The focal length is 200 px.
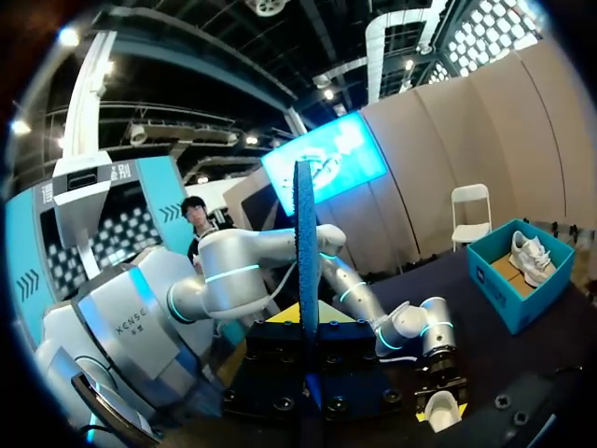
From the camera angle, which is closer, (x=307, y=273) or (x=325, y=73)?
(x=307, y=273)

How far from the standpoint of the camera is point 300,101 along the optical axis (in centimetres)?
449.1

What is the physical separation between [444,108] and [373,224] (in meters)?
1.527

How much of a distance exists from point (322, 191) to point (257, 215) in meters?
1.135

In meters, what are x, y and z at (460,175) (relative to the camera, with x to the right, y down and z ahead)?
(1.536, -0.554, 1.554)

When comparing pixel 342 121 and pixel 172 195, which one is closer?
pixel 342 121

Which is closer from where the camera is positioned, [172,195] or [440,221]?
[440,221]

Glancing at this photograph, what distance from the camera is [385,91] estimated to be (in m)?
5.138

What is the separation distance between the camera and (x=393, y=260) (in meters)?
2.144

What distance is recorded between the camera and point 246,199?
261.6 centimetres

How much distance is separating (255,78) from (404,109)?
12.598ft

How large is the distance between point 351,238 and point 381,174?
85.4cm

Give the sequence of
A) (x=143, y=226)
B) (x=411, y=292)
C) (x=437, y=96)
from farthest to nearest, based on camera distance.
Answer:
(x=143, y=226)
(x=437, y=96)
(x=411, y=292)

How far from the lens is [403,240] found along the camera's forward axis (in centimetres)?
199.9

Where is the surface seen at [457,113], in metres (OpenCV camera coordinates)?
(1.495, -1.192, 1.332)

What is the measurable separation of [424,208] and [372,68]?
426.2 centimetres

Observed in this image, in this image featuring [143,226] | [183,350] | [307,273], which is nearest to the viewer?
[307,273]

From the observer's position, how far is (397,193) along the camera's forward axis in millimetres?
1856

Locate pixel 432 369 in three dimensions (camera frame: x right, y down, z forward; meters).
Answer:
(0.267, 0.310, 0.291)

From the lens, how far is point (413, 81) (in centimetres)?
437.8

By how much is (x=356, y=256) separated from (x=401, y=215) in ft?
2.386

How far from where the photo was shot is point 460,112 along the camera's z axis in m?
1.315

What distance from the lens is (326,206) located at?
2.223 meters
